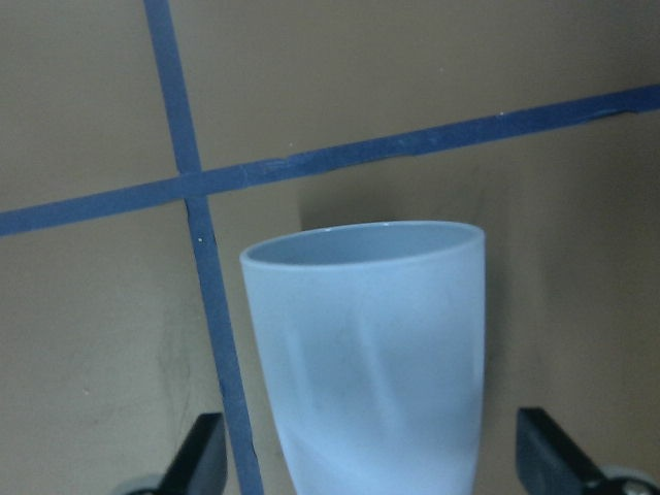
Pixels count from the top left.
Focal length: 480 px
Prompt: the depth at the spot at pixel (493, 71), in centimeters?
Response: Looks like 19.3 centimeters.

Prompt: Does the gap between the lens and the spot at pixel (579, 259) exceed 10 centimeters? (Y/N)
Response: Y.

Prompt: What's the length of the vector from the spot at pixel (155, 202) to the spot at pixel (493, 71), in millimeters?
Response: Close to 149 millimeters.

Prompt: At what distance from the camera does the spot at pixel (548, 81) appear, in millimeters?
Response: 192 millimeters.

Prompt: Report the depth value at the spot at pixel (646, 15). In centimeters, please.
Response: Approximately 18.8 centimeters.

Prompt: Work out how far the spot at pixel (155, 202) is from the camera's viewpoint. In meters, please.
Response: Its depth is about 0.202 meters.

